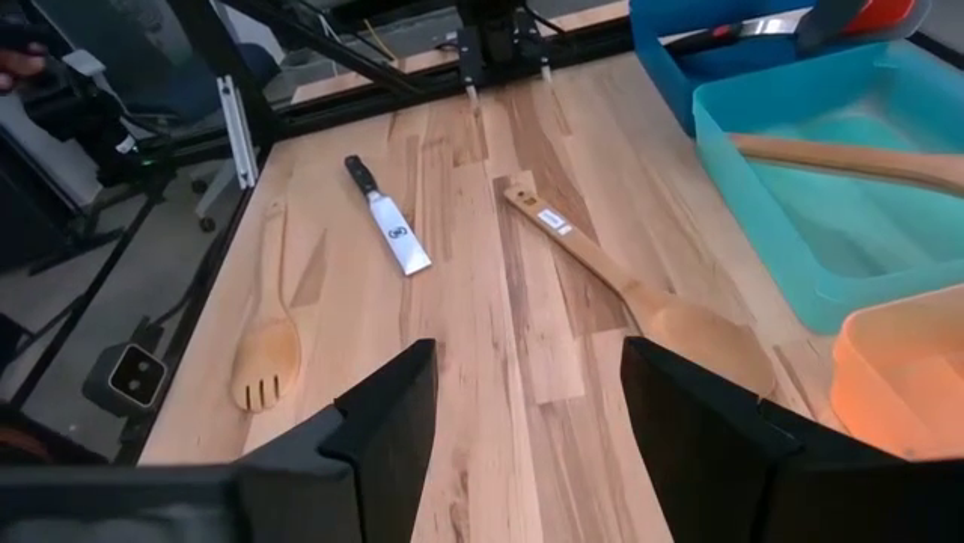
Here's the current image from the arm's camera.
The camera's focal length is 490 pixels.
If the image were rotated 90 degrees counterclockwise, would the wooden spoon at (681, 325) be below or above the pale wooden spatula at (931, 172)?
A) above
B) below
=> B
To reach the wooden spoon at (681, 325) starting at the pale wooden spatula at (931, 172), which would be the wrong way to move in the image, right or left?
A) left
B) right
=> B
